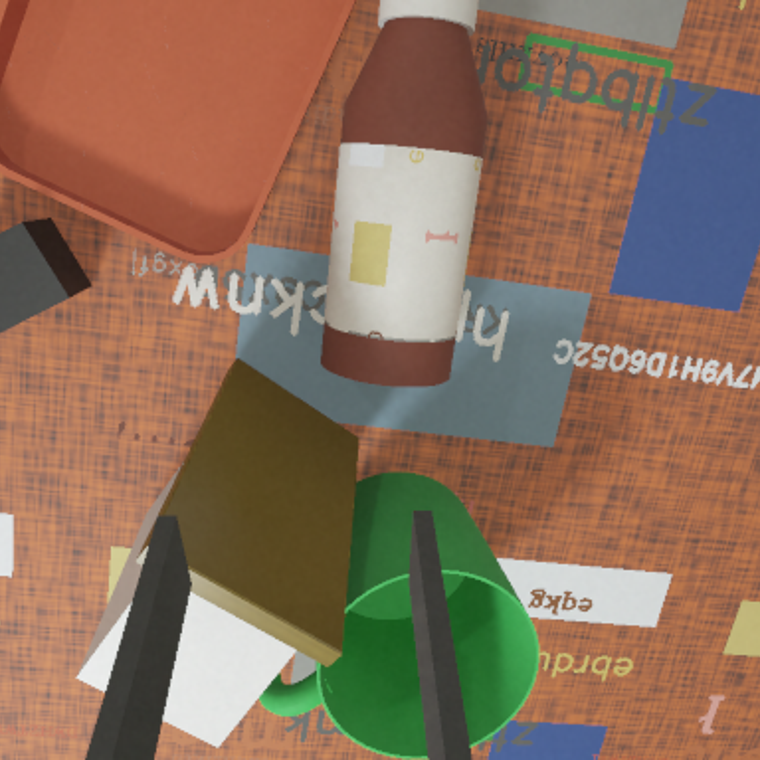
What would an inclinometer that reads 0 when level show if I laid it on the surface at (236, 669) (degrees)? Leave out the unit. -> 0
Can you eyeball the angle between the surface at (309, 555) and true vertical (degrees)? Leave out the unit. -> 14
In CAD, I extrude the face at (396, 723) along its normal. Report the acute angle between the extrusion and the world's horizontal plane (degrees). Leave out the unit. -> 0
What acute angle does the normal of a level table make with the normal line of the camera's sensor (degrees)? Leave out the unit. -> 18
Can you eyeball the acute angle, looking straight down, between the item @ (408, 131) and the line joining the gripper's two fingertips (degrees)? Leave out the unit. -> 84
